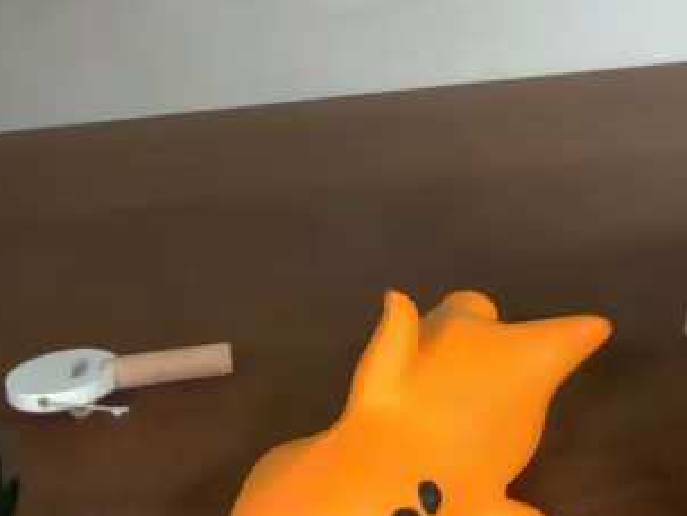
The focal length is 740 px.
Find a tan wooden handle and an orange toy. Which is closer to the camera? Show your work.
Tan wooden handle: at (190, 363), depth ~ 34.1 cm
Orange toy: at (371, 494), depth ~ 21.4 cm
Compare the depths: 21.4 < 34.1
Closer to the camera: orange toy
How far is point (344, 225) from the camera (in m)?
0.451
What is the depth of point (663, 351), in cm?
33.6
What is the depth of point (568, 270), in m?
0.393
